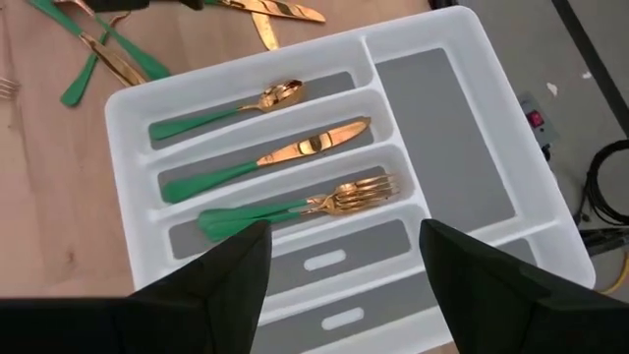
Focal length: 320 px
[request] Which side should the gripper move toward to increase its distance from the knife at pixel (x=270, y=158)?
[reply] Right.
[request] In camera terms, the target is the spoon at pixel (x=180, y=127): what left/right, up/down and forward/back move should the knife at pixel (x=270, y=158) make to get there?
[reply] Left by 9.9cm; up by 3.4cm; forward by 0.5cm.
